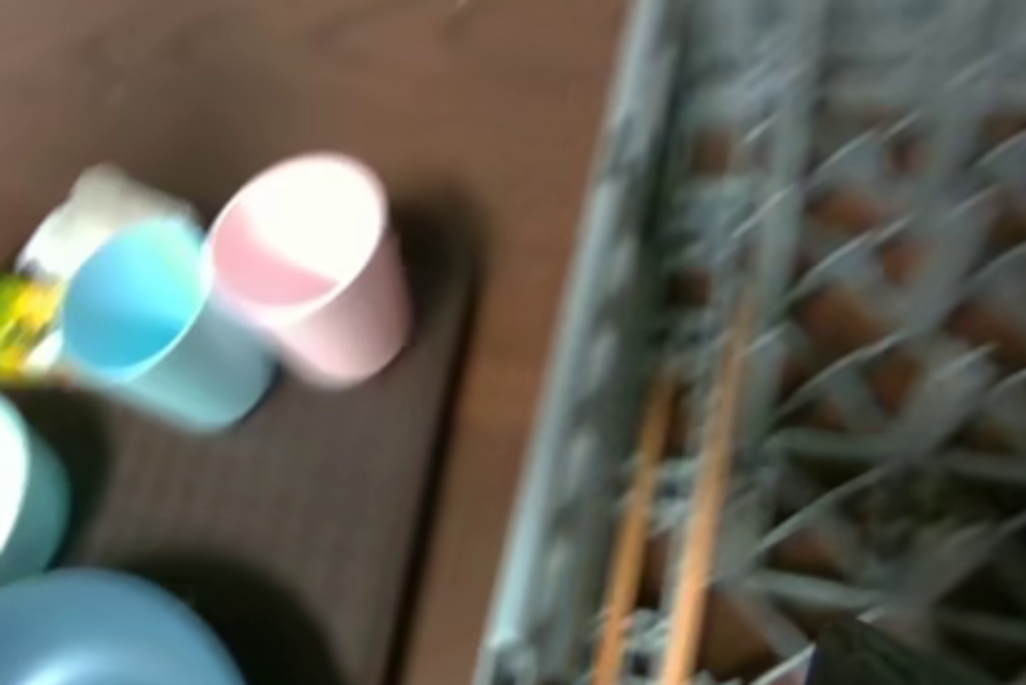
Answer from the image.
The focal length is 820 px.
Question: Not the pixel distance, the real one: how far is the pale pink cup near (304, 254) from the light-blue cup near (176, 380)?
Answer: 8.0 centimetres.

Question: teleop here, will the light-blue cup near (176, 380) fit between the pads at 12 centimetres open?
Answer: Yep.

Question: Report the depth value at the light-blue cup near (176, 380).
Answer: 34.7 centimetres.

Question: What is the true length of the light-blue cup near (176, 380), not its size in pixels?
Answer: 9.7 centimetres.

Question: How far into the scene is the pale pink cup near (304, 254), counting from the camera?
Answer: 36.9 centimetres.

